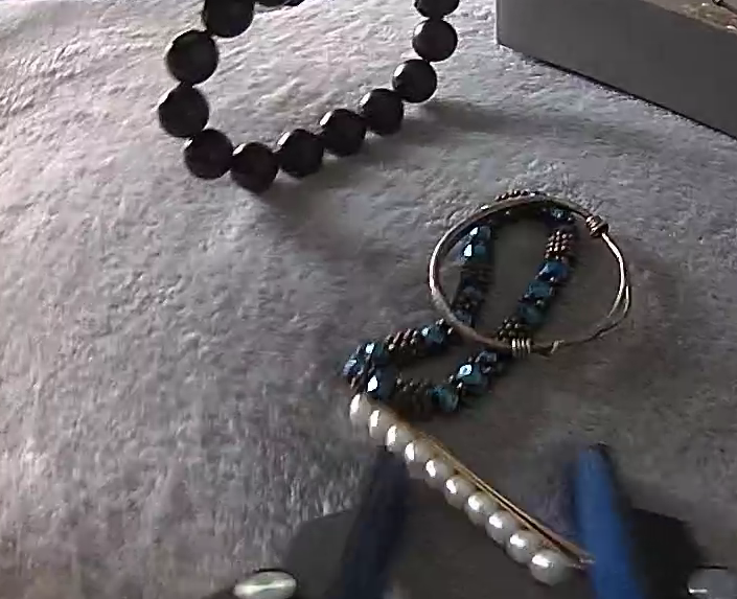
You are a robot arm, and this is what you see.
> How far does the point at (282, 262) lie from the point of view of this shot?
16.1 centimetres
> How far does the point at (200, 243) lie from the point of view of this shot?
17.1 centimetres
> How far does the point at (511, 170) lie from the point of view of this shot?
17.3 centimetres
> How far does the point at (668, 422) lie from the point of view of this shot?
11.8 centimetres
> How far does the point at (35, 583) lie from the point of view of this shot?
11.3 centimetres
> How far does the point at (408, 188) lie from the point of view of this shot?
17.5 centimetres
